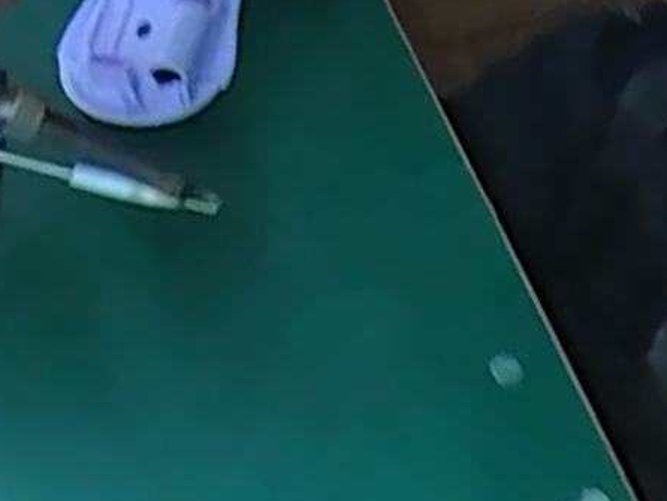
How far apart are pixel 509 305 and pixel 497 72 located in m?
0.202

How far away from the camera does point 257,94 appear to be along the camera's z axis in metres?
0.392

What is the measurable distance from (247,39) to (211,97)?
35 mm

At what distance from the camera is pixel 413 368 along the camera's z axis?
342mm

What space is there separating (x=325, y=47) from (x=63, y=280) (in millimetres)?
136

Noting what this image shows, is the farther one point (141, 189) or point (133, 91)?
point (133, 91)

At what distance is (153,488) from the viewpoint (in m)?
0.320

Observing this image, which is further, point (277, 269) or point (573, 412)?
point (277, 269)

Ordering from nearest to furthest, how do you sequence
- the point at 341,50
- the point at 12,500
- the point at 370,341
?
the point at 12,500 < the point at 370,341 < the point at 341,50

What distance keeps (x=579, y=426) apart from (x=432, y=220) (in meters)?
0.091

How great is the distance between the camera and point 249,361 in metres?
0.346

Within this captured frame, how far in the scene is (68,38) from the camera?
388 mm

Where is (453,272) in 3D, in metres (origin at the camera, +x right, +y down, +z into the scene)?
(0.042, 0.008, 0.363)

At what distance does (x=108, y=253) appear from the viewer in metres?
0.356

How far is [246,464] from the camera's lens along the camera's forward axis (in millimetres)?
324

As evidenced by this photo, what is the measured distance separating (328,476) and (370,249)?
87 millimetres

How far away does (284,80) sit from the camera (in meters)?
0.399

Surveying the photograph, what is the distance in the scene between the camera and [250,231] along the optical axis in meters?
0.368

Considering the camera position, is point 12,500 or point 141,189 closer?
point 141,189

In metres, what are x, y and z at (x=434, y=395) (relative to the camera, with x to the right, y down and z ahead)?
(0.032, 0.047, 0.337)

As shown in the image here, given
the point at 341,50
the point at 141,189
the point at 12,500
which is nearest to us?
the point at 141,189

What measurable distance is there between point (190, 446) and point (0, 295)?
84mm

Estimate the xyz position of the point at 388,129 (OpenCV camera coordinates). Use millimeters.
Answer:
(21, -46, 393)
